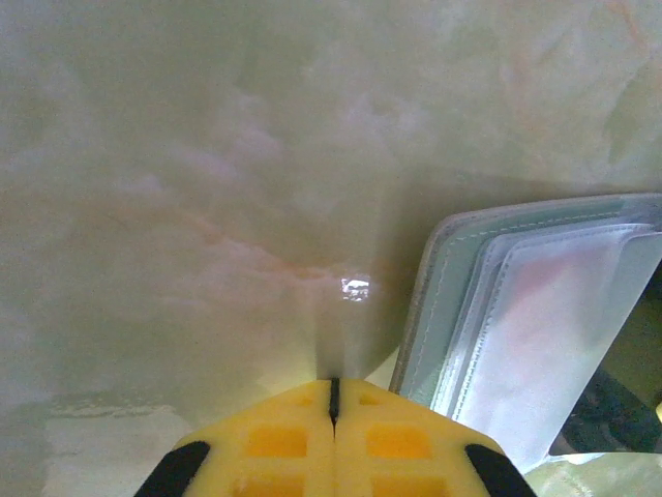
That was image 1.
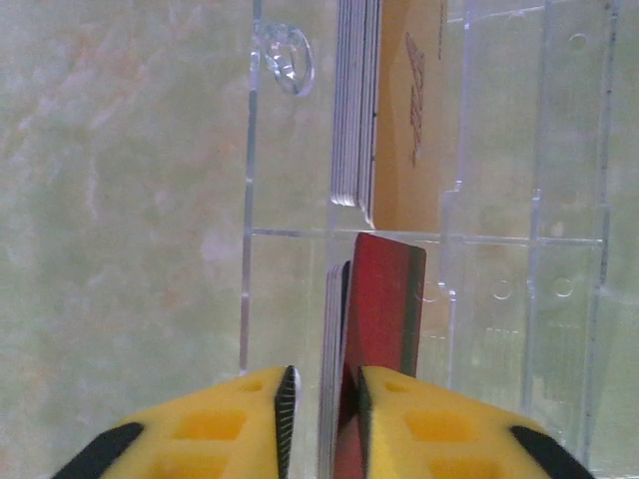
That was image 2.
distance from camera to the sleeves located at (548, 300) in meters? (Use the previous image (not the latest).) about 0.095 m
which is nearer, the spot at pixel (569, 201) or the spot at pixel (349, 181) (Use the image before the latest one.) the spot at pixel (349, 181)
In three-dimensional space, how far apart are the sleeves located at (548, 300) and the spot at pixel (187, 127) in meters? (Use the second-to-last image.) about 0.086 m
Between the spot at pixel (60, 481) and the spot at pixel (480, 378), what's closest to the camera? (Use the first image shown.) the spot at pixel (60, 481)
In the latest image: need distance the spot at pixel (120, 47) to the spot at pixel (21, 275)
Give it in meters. about 0.173 m
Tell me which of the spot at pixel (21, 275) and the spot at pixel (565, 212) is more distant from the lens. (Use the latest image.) the spot at pixel (21, 275)
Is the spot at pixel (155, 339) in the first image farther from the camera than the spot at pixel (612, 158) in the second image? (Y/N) N
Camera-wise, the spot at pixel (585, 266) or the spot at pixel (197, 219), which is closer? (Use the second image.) the spot at pixel (585, 266)
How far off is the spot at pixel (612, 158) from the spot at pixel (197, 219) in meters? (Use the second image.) about 0.198 m
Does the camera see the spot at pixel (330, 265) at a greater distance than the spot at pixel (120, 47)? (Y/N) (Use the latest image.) N
